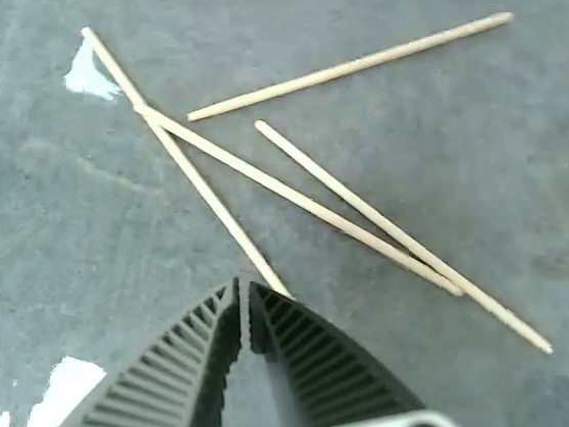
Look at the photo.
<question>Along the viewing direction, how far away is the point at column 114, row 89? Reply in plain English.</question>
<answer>Somewhere near 24.2 centimetres.</answer>
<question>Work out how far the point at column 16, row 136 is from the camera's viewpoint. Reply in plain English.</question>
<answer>I'd say 23.3 centimetres.</answer>
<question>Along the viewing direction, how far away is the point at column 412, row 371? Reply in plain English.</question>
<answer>The point at column 412, row 371 sits about 23.8 centimetres away.</answer>
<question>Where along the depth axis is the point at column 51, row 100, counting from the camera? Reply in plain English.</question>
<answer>Roughly 23.8 centimetres from the viewpoint.</answer>
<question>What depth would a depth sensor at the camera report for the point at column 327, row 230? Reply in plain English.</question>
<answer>Looks like 24.3 centimetres.</answer>
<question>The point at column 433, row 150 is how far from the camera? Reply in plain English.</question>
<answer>25.5 centimetres or so.</answer>
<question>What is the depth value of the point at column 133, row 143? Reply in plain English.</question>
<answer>23.9 centimetres or so.</answer>
